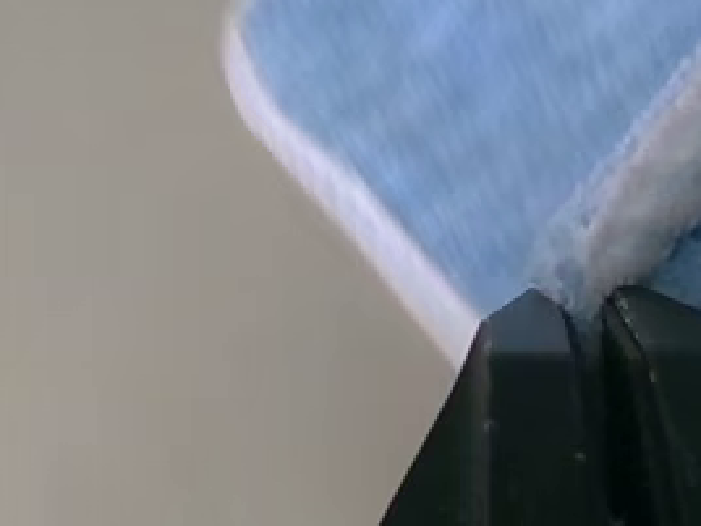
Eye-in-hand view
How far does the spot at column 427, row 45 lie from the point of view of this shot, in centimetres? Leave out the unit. 15.1
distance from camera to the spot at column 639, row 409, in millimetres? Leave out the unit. 72
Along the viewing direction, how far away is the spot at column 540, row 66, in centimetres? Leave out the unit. 13.8
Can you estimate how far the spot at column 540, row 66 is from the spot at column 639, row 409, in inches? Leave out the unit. 3.0
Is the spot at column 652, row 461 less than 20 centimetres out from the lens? yes
